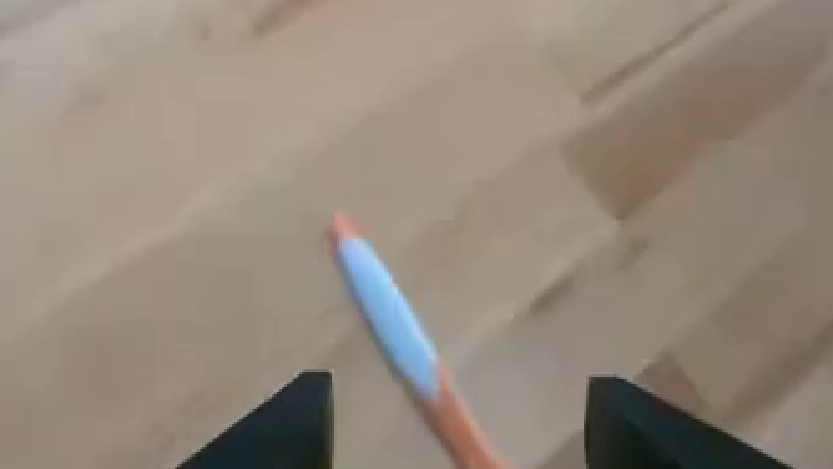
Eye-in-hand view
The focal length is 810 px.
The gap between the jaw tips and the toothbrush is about 6.7 inches.
